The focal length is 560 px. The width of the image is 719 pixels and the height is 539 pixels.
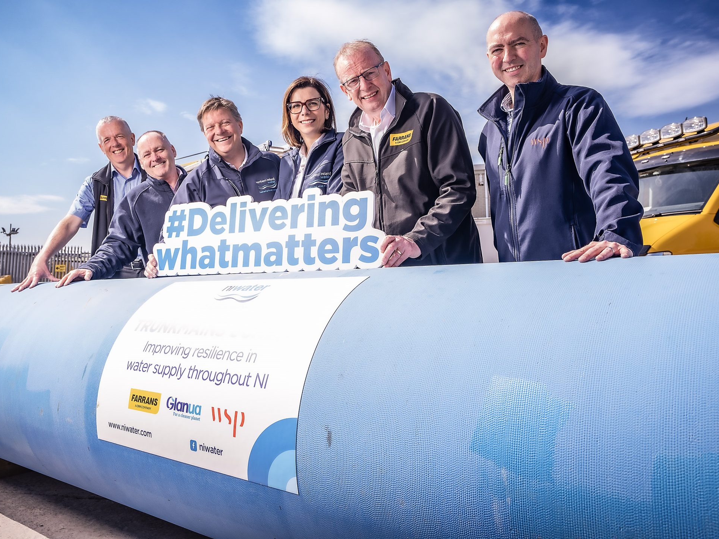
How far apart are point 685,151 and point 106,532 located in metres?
4.94

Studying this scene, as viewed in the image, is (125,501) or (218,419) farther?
(125,501)

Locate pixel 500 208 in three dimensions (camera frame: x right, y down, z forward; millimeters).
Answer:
(587, -256, 2358)

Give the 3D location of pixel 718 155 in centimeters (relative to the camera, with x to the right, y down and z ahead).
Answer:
(286, -92, 456)

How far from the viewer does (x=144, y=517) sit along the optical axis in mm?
2498

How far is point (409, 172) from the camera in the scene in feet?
7.67

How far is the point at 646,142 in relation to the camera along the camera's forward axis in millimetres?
5180

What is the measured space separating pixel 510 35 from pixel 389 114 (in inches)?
22.7

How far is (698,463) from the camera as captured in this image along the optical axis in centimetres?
100

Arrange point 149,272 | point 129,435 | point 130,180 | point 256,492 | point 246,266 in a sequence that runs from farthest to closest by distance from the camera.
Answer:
point 130,180
point 149,272
point 246,266
point 129,435
point 256,492

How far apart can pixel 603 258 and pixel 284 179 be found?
6.52ft

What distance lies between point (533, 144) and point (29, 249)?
22839 mm

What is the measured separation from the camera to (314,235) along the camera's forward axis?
6.92ft

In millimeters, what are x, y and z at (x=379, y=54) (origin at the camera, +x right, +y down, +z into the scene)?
(87, -944, 2445)

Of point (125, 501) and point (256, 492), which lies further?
point (125, 501)

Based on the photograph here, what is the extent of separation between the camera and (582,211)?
2221 mm

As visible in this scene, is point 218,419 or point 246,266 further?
point 246,266

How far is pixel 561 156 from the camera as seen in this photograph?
2.16m

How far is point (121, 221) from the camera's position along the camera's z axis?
3375 millimetres

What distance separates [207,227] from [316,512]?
142cm

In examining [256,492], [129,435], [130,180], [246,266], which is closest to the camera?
[256,492]

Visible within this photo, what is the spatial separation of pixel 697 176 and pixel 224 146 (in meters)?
3.80

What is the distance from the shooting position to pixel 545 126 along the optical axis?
7.26 ft
